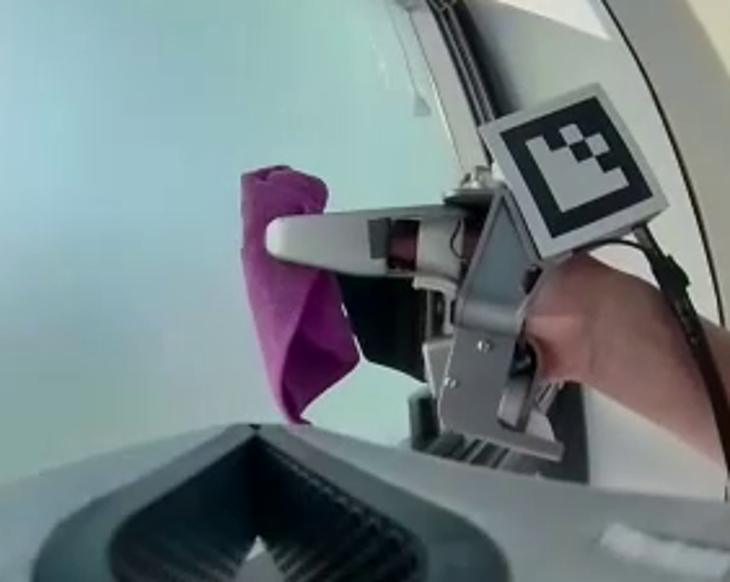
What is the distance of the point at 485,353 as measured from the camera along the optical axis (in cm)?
18.6

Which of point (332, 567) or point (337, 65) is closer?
point (332, 567)

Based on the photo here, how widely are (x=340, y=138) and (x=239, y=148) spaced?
15.4 cm

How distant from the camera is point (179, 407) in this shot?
0.215m

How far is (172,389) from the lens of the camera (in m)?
0.211

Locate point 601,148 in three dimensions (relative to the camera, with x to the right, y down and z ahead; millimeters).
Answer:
(107, -58, 161)

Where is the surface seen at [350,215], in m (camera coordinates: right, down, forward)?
(-0.006, -0.038, 0.197)

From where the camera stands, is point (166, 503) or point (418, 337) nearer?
point (166, 503)

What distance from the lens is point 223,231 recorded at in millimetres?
256

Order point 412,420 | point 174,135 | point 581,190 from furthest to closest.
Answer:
point 412,420
point 174,135
point 581,190

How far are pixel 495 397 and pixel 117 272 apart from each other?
8.00 inches

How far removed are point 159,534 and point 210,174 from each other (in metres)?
0.237

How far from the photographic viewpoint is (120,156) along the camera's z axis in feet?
0.618

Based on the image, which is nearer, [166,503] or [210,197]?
[166,503]

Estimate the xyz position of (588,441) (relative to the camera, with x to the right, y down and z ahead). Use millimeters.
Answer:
(426, 284, 719)

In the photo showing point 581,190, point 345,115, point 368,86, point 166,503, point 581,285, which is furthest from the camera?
point 368,86

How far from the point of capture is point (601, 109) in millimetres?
162

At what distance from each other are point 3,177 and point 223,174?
0.503 ft

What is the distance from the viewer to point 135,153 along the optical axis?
198 millimetres

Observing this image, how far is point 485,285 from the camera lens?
17.0cm

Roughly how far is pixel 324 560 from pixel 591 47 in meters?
0.887

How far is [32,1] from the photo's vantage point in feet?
0.435

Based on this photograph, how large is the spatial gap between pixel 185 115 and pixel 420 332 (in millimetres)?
213
